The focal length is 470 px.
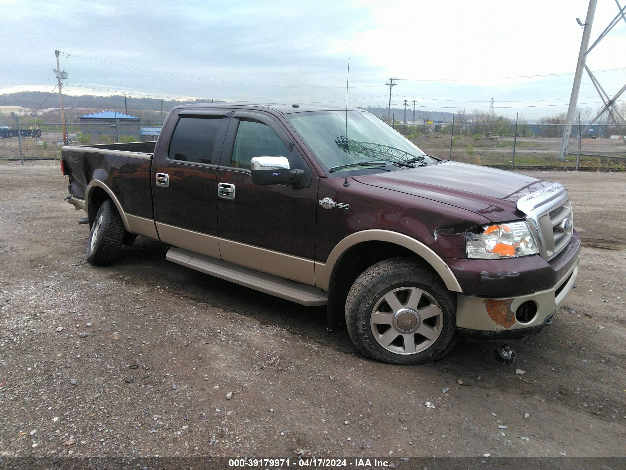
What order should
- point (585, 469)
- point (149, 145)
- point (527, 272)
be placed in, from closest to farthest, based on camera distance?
point (585, 469)
point (527, 272)
point (149, 145)

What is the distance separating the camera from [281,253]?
3.94 metres

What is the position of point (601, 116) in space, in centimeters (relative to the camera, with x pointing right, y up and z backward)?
(1380, 565, -2258)

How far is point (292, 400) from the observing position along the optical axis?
121 inches

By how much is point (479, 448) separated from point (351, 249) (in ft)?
5.13

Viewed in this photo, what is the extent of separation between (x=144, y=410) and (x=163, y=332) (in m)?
1.17

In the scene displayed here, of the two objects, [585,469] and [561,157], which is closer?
[585,469]

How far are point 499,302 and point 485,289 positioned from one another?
14 centimetres

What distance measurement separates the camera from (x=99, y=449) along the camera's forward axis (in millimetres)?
2607

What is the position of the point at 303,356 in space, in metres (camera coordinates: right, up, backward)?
(-0.07, -0.94, -3.65)

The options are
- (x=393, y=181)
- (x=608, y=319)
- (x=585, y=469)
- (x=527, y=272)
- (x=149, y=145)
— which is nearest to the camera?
(x=585, y=469)

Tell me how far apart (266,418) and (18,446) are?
1.38 meters

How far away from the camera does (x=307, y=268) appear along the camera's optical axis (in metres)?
3.80

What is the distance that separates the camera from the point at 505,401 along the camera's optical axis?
3070mm

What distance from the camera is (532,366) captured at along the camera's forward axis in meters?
3.51

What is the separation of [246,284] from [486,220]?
7.03ft

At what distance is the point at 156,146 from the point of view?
4.98m

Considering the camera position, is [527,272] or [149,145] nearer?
[527,272]

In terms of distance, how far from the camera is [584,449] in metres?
2.61

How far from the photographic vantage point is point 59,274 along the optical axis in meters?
5.53

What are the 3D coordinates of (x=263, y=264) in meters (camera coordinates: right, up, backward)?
(-0.43, -0.26, -4.12)

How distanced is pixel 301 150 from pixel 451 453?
238 centimetres

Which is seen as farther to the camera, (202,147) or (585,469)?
(202,147)
